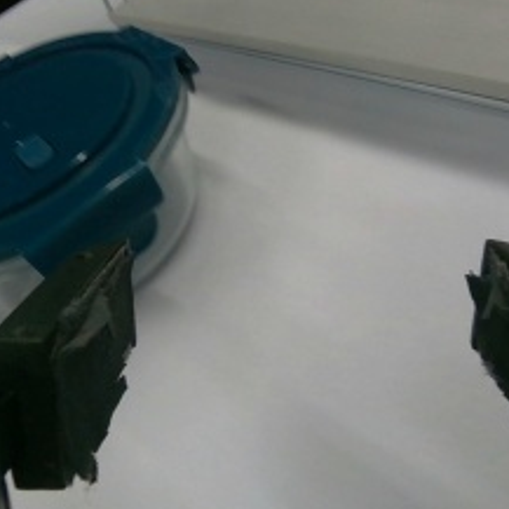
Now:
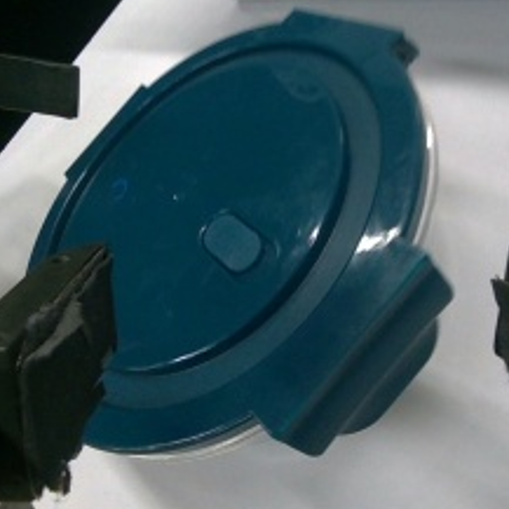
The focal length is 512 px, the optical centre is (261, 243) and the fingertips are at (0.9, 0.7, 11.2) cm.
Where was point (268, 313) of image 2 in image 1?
[43, 190]
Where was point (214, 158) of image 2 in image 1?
[40, 103]
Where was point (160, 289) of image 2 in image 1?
out of view
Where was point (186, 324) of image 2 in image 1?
out of view
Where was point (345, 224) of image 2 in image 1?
[110, 148]
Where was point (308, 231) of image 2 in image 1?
[85, 149]
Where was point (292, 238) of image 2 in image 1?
[73, 152]
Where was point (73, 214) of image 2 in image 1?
out of view
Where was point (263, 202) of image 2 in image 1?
[63, 132]
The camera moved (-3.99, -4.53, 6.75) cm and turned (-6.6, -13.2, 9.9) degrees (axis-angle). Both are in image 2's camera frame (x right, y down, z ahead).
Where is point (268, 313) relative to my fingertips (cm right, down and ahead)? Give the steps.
In image 1: (43, 190)
Lens distortion: small
Without the rotation = (43, 190) rotated by (6.6, 13.2, -9.9) degrees = (159, 162)
Disparity in y = 162 − 313 = -151 px
Pixels from centre = 162 − 243 = -81 px
Depth = (focal length × move down − pixels from centre × move ahead) / disparity = (512 × (-4.53) − (-81) × 6.75) / (-151) = (-2319.36 − (-546.75)) / (-151) = -1772.61 / (-151) = 11.7 cm
Right of the camera = (x − centre x) × depth / focal length = (268 − 261) × 11.7 / 512 = 0.2 cm
Down from the camera = (y − centre y) × depth / focal length = (313 − 243) × 11.7 / 512 = 1.6 cm
From the fingertips = (right, down, depth) − fingertips = (0.2, 1.6, 11.7) − (0.9, 0.7, 11.2) = (-0.7, 0.9, 0.5) cm
Would closing now pinch that exact spot? maybe
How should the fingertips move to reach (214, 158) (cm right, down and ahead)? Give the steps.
In image 1: (40, 103)
Lens distortion: small
Without the rotation = (40, 103) rotated by (6.6, 13.2, -9.9) degrees = (140, 80)
Disparity in y = 80 − 158 = -78 px
Pixels from centre = 80 − 243 = -163 px
Depth = (focal length × move down − pixels from centre × move ahead) / disparity = (512 × (-4.53) − (-163) × 6.75) / (-78) = (-2319.36 − (-1100.25)) / (-78) = -1219.11 / (-78) = 15.6 cm
Right of the camera = (x − centre x) × depth / focal length = (214 − 261) × 15.6 / 512 = -1.4 cm
Down from the camera = (y − centre y) × depth / focal length = (158 − 243) × 15.6 / 512 = -2.6 cm
From the fingertips = (right, down, depth) − fingertips = (-1.4, -2.6, 15.6) − (0.9, 0.7, 11.2) = (-2.3, -3.3, 4.4) cm
Would closing now pinch that exact spot? no
